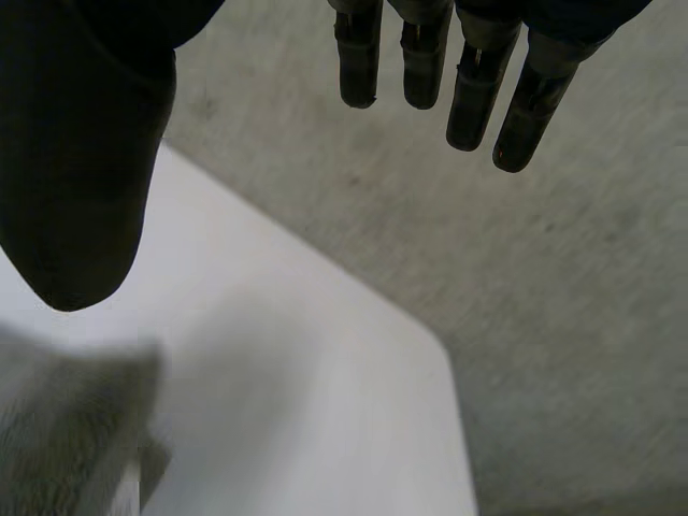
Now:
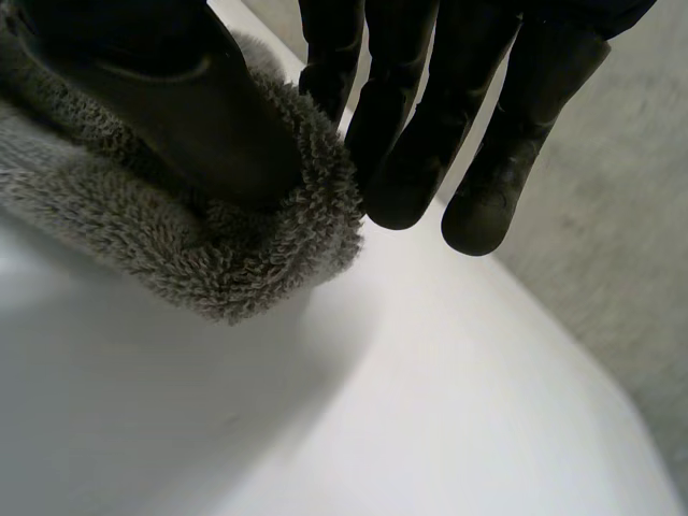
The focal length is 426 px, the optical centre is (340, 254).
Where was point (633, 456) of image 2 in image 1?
[413, 432]
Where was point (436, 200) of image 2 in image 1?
[210, 179]
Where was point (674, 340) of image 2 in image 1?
[472, 281]
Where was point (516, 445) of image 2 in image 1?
out of view
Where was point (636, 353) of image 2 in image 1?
[443, 300]
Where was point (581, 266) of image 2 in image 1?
[375, 224]
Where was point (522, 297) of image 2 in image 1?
[315, 273]
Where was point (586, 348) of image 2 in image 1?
[398, 305]
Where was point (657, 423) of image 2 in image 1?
[472, 359]
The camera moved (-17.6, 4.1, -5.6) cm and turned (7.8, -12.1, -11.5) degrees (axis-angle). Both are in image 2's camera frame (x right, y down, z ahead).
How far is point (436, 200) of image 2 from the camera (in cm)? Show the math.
Match in image 1: (210, 179)
Lens distortion: small
Without the rotation = (210, 179) rotated by (-7.8, 12.1, 11.5) degrees = (315, 225)
Shift in x = 315 − 436 = -121 px
Pixels from centre = 315 − 340 = -25 px
Depth = (focal length × move right − pixels from centre × move ahead) ÷ shift = (426 × (-17.6) − (-25) × (-5.6)) ÷ (-121) = (-7497.6 − 140) ÷ (-121) = -7637.6 ÷ (-121) = 63.1 cm
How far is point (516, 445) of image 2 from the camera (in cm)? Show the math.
Match in image 1: out of view, so can't triangulate
Depth by eye ≈ 24.3 cm
